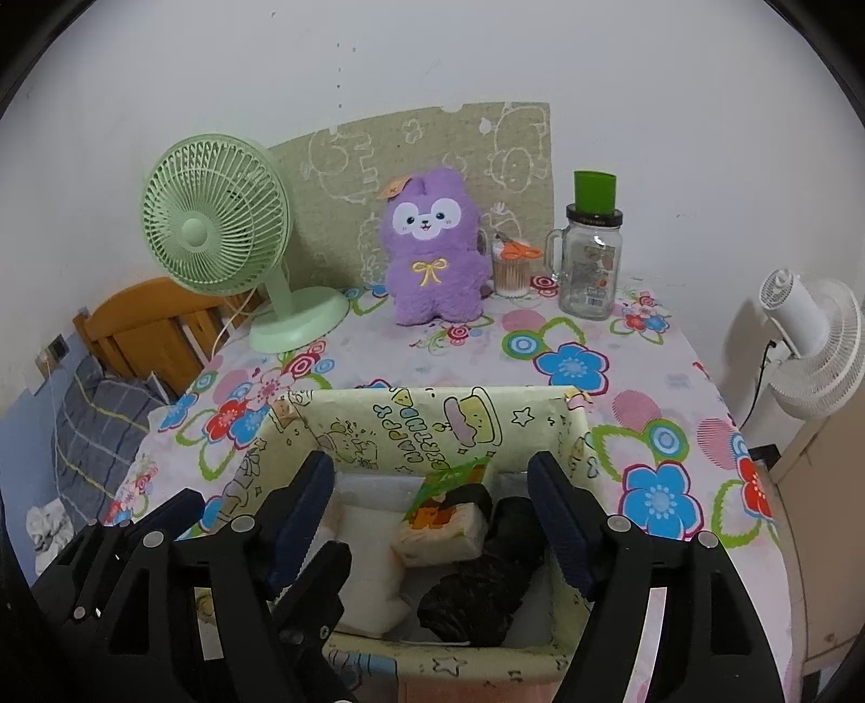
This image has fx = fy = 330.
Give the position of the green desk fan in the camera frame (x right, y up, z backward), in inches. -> (-9.2, 6.0, -11.4)
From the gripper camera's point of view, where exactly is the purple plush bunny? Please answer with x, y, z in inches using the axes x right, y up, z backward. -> (0.2, 6.0, -15.5)
